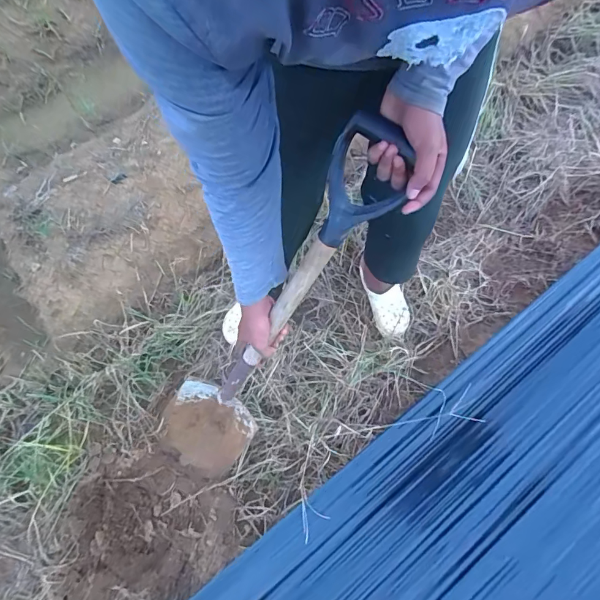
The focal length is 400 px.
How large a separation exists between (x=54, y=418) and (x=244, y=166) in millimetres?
1050

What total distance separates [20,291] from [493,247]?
1.494 metres

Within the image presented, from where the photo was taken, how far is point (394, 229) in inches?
33.28

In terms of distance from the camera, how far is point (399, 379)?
1106mm

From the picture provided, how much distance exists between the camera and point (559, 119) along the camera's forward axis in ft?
4.767

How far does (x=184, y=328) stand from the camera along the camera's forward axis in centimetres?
117.7

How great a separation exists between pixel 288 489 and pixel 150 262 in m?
0.773

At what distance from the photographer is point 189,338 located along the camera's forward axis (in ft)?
4.001

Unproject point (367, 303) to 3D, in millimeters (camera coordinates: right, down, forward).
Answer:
(212, 12, 1263)

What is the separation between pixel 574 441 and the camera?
0.897 meters

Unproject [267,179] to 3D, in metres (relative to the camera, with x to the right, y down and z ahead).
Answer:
(-0.039, -0.145, 0.485)

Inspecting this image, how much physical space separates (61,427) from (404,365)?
0.986 m

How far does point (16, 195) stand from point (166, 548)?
1178mm

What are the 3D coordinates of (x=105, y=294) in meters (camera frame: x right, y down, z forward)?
(-0.594, -0.018, 1.228)

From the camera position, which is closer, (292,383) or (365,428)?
(365,428)

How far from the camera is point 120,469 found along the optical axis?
109.0 cm

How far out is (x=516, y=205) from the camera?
1.329 m

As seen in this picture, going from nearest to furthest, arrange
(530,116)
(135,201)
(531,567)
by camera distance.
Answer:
1. (531,567)
2. (135,201)
3. (530,116)

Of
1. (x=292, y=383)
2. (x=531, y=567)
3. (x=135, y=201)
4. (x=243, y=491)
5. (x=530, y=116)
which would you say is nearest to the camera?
(x=531, y=567)

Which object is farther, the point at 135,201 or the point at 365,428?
the point at 135,201

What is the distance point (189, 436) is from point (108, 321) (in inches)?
16.95

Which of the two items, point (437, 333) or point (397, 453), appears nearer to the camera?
point (397, 453)

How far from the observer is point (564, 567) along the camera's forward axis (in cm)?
82.3
